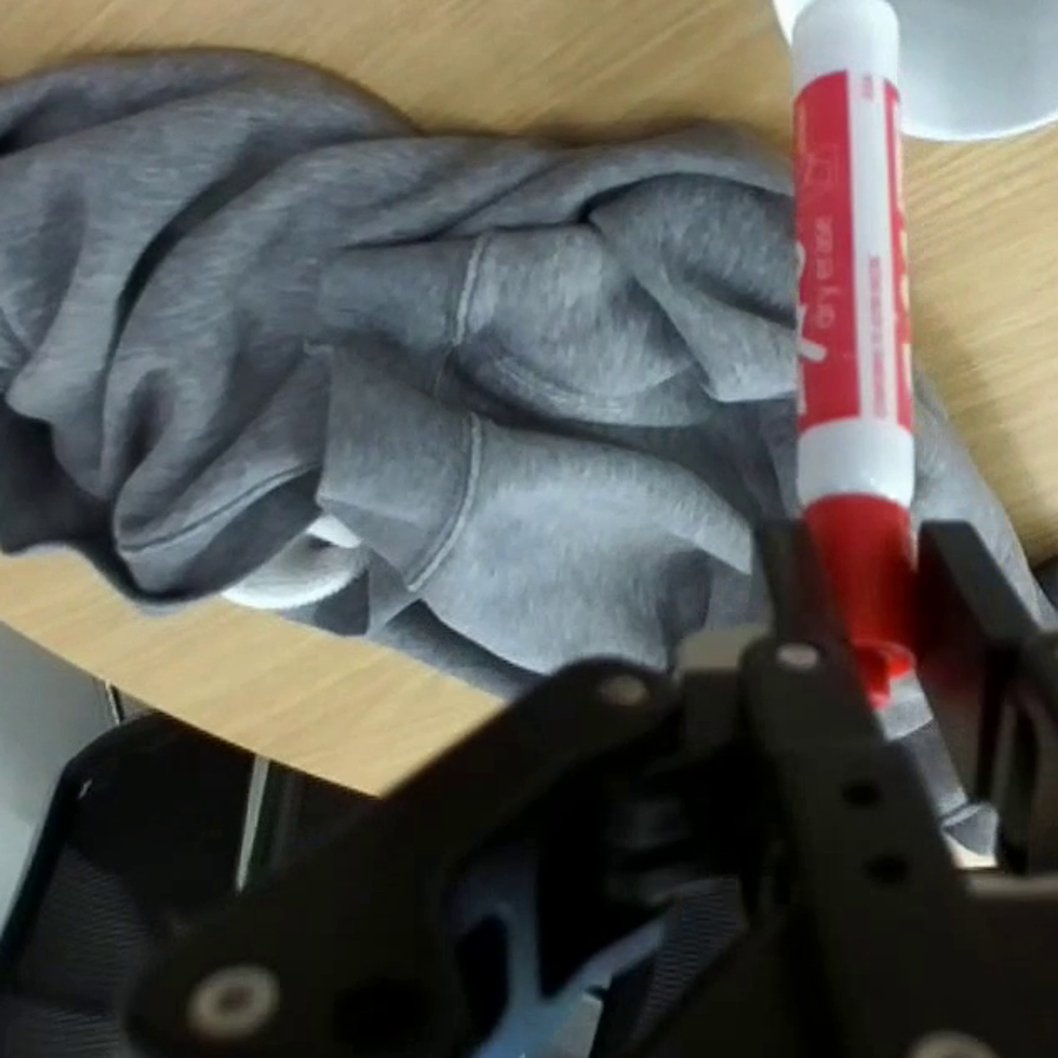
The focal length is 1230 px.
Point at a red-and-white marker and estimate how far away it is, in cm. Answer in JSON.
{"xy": [852, 262], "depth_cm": 17.9}
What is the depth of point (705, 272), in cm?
36.1
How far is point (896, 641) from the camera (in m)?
0.161
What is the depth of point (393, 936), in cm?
8.9
